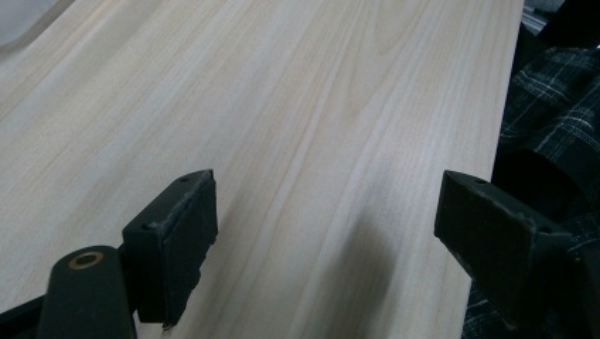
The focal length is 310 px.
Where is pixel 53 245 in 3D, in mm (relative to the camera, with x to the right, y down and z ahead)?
(-84, 26, 104)

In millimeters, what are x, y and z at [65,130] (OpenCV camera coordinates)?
(-90, -15, 117)

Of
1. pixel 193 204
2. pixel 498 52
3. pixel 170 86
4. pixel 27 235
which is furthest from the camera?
pixel 498 52

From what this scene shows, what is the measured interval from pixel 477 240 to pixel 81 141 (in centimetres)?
13.8

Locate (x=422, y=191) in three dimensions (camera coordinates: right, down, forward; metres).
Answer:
(0.054, 0.010, 0.133)

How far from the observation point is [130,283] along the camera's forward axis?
6.4 cm

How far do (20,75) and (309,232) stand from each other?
0.430 feet

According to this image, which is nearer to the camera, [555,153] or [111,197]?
[111,197]

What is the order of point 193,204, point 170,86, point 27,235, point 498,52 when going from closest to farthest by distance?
point 193,204, point 27,235, point 170,86, point 498,52

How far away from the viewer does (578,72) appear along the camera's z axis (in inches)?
9.68

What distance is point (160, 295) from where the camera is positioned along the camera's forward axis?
6.4cm

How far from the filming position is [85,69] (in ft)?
0.42

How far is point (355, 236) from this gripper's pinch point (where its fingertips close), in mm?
25

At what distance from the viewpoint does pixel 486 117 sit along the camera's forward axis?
0.497 feet

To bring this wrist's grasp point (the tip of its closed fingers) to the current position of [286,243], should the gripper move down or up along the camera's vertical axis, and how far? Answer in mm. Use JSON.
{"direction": "down", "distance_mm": 22}

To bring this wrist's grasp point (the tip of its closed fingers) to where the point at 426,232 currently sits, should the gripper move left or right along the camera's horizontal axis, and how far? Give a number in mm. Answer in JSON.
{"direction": "right", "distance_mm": 42}

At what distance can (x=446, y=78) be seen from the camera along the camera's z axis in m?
0.16

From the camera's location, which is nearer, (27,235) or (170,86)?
(27,235)

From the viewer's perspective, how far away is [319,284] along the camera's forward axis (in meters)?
0.11

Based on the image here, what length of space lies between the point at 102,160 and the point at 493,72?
0.625 ft

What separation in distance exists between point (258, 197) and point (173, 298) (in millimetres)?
58

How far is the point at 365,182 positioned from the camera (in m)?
0.13

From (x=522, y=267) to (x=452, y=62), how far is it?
128 mm

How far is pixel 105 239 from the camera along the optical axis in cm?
10.7

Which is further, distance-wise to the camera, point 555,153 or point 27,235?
point 555,153

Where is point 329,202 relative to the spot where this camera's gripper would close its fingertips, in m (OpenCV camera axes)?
(0.002, 0.007, 0.012)

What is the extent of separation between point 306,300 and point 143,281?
0.06 m
